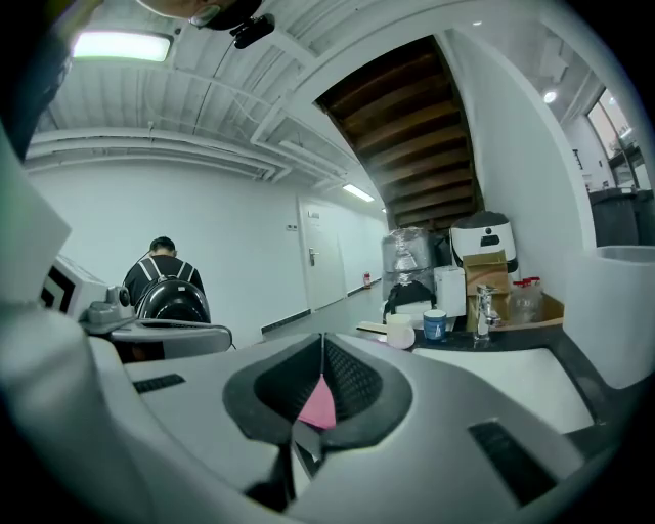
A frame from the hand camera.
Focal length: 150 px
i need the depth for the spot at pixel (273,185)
230.3 cm.
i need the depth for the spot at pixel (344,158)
233.9 cm.
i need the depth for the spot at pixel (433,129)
115.3 cm.
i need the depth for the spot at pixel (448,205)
185.1 cm.
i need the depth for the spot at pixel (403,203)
213.2 cm.
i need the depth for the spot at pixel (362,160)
164.0 cm.
